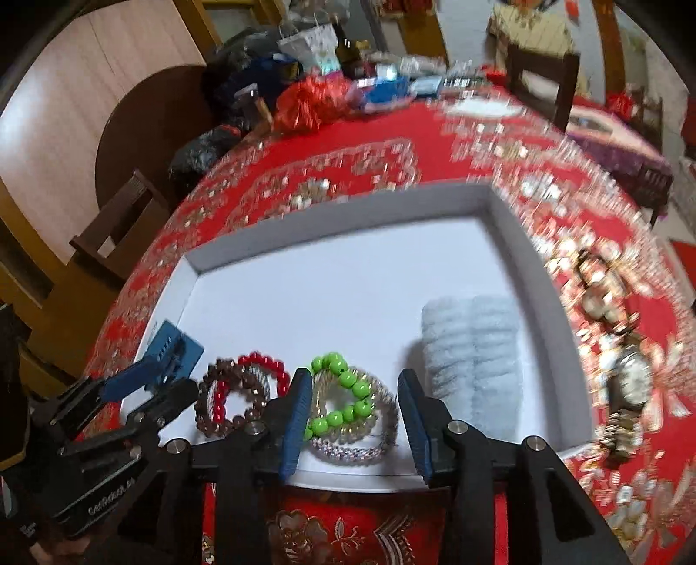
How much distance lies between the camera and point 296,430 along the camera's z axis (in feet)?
0.284

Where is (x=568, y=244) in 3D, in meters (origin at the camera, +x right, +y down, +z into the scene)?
(0.186, -0.056, 0.167)

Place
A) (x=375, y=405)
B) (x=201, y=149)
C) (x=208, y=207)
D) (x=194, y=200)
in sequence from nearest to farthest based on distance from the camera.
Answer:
(x=375, y=405), (x=208, y=207), (x=194, y=200), (x=201, y=149)

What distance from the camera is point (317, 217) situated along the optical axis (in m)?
0.239

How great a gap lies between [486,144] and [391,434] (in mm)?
383

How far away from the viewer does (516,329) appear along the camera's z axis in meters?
0.113

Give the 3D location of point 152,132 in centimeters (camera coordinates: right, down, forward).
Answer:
(-82.6, -74.4, 70.8)

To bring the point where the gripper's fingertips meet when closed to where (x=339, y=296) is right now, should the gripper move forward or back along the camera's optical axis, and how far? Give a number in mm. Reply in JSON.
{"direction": "forward", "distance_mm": 76}

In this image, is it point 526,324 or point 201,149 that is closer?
point 526,324

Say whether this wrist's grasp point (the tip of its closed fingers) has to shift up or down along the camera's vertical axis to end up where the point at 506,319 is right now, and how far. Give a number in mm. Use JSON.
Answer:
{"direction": "up", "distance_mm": 32}

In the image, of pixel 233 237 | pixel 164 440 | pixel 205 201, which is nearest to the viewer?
pixel 164 440

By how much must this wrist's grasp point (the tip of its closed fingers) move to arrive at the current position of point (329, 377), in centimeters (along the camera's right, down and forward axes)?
(-1.3, 0.4, 2.7)

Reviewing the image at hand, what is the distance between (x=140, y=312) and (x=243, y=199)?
0.816ft

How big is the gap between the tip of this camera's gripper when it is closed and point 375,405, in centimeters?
2.3

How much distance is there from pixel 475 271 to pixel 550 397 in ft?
0.340

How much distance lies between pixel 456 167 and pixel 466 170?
0.014m

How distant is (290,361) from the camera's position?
0.185m

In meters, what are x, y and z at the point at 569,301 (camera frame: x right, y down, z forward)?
(0.155, -0.006, 0.144)

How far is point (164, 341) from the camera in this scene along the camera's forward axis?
0.687ft

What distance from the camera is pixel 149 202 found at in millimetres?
737

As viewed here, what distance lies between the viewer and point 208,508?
13.4 cm

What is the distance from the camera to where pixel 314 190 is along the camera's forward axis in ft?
1.084

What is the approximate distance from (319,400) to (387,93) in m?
0.630

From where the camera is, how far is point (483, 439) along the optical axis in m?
0.069

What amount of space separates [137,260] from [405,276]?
0.937 m

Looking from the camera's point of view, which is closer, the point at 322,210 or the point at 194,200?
the point at 322,210
